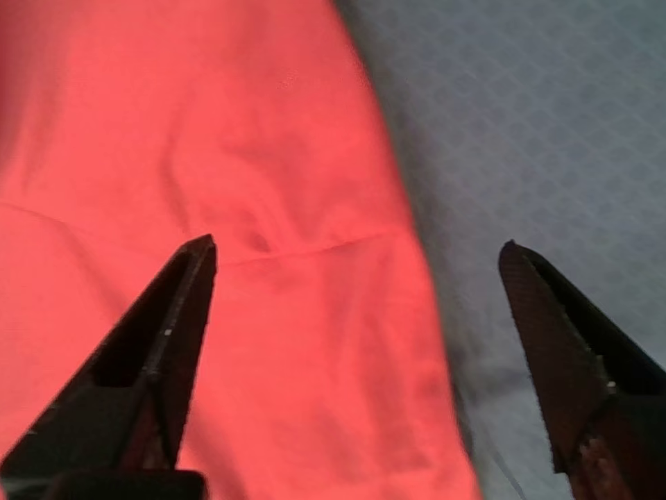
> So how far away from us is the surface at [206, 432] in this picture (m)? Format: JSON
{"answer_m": 0.210}
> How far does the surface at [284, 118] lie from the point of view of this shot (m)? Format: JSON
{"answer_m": 0.168}
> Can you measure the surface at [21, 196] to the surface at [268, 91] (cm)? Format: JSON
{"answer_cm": 12.8}
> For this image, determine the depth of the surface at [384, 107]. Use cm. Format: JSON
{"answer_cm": 16.6}
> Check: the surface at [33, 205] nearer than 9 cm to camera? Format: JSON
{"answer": false}
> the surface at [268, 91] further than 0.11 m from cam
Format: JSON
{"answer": true}
